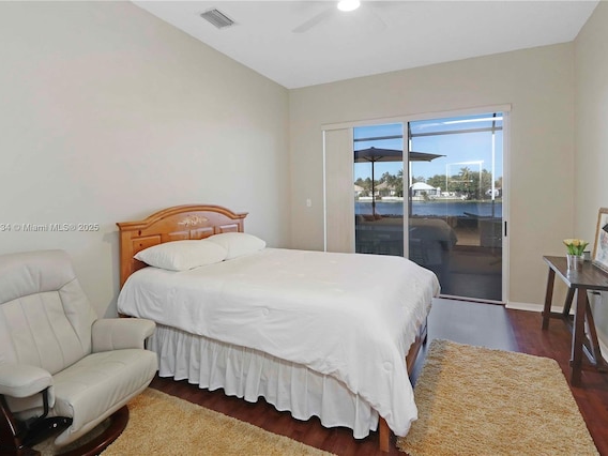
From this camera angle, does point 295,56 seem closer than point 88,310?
No

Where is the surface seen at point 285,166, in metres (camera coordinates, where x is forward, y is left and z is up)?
(5.28, 0.28, 0.94)

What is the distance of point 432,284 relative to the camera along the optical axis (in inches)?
116

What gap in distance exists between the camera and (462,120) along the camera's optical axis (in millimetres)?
4360

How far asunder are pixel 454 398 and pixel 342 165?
3.49m

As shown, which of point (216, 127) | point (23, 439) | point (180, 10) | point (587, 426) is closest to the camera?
point (23, 439)

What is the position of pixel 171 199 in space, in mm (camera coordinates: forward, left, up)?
(3342, 1274, 273)

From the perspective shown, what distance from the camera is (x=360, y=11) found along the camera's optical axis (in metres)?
3.11

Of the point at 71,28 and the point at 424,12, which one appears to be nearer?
the point at 71,28

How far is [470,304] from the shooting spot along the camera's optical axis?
4.26 m

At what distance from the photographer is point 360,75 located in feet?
15.5

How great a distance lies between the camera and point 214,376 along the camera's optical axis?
2373 mm

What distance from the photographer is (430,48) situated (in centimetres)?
389

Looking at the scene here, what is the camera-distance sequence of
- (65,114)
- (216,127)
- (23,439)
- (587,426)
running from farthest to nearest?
(216,127)
(65,114)
(587,426)
(23,439)

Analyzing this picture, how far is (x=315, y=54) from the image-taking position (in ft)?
13.1

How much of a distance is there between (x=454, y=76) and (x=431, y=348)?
3252 millimetres

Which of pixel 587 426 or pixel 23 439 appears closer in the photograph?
pixel 23 439

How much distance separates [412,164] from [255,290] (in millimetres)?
3305

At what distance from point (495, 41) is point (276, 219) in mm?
3377

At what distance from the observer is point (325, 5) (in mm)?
3004

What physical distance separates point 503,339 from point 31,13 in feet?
14.7

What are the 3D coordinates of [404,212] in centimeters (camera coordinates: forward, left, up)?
(474, -137, 21)

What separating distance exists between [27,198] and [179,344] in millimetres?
1393
